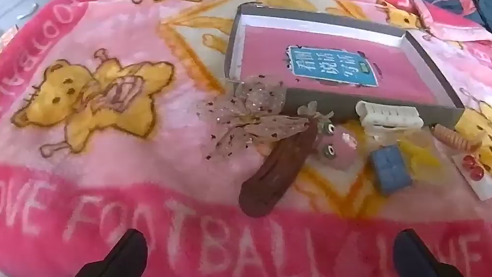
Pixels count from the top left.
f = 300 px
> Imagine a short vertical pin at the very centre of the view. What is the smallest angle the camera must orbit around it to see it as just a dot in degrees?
43
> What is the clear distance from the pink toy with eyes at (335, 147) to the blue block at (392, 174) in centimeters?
1.7
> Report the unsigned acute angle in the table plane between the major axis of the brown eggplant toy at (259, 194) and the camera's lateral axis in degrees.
55
